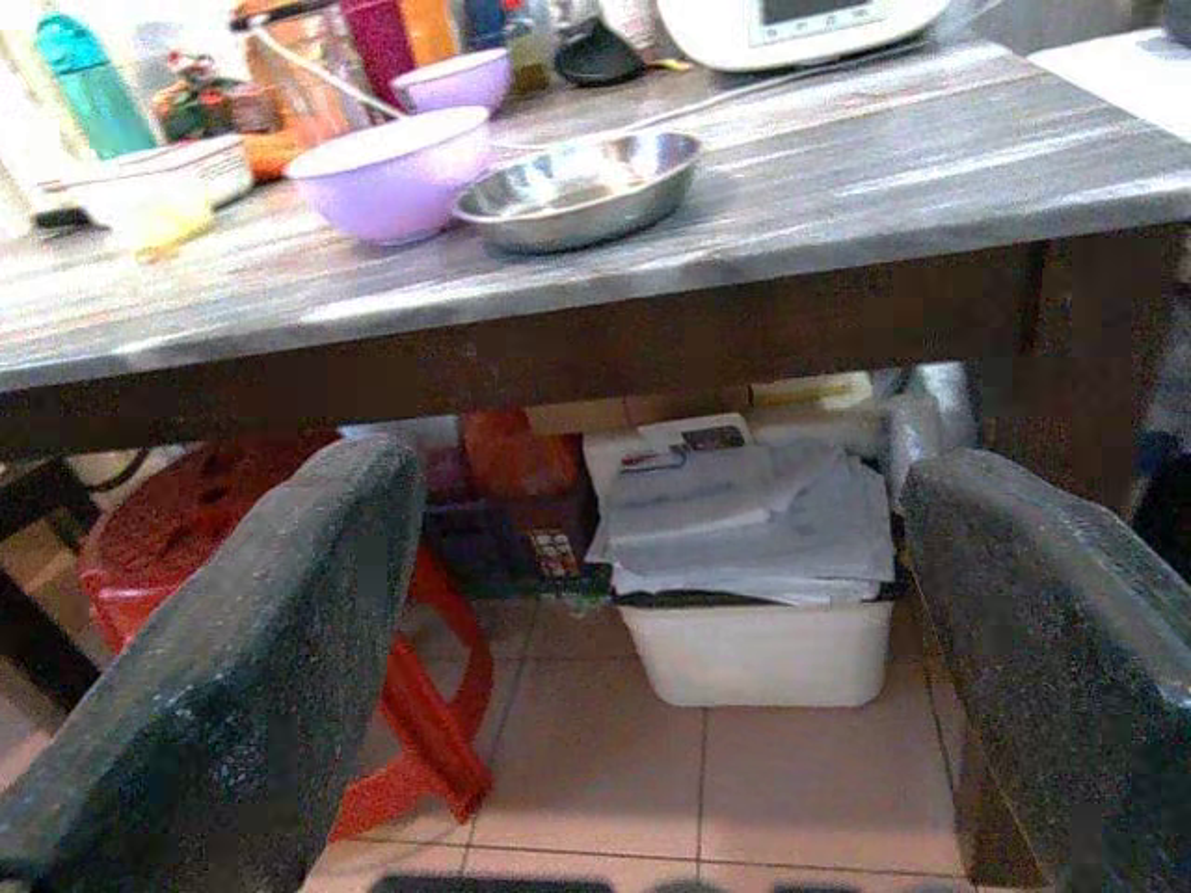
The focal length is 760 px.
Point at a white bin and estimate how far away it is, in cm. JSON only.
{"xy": [763, 655], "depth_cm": 89.6}
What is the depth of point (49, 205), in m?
0.880
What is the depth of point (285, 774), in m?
0.066
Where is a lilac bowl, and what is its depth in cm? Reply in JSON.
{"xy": [386, 185], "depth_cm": 47.0}
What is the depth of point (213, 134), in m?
0.951
